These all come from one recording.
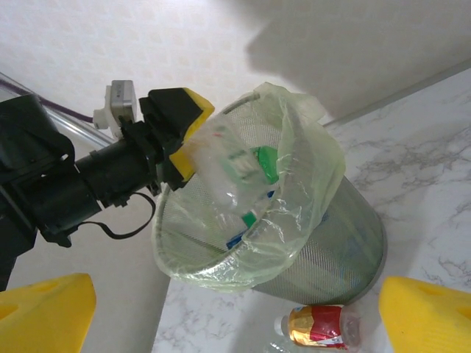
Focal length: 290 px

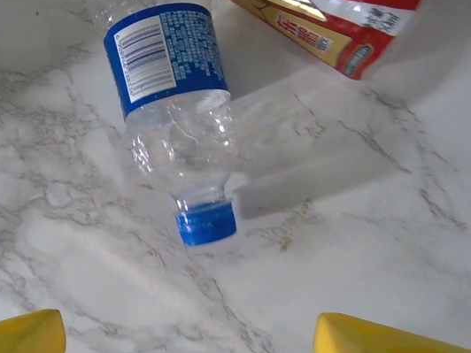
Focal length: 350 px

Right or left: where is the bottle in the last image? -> Left
